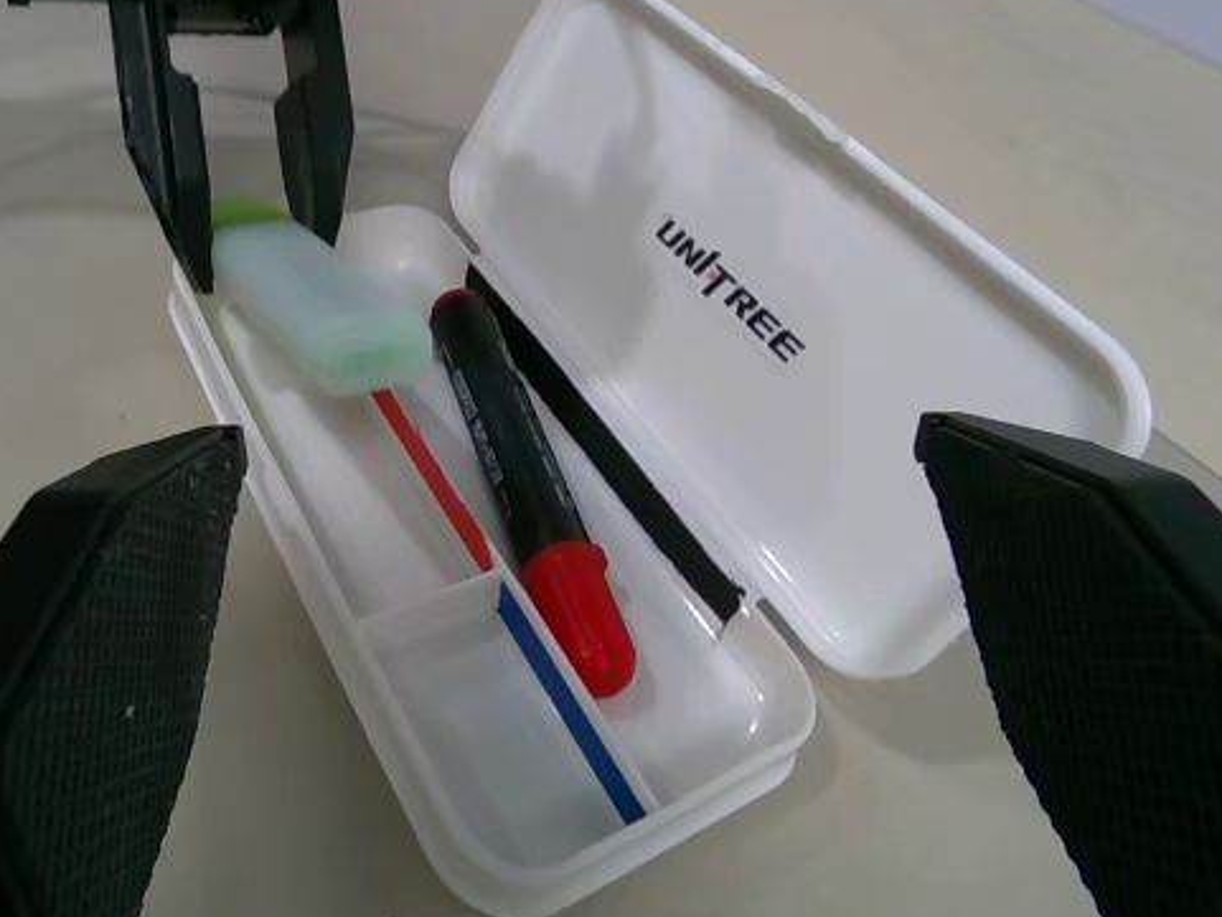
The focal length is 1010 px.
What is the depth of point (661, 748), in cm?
21.7
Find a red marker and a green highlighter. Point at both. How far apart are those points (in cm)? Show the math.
Red marker: pixel (562, 562), depth ~ 23.4 cm
Green highlighter: pixel (354, 339), depth ~ 23.2 cm
Offset in the image plane ~ 7.1 cm
Depth offset = 23.4 - 23.2 = 0.2 cm
Distance = sqrt(offset in the image plane**2 + depth offset**2) = sqrt(7.1**2 + 0.2**2) = 7.1 cm
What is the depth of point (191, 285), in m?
0.26
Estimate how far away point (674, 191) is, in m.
0.28
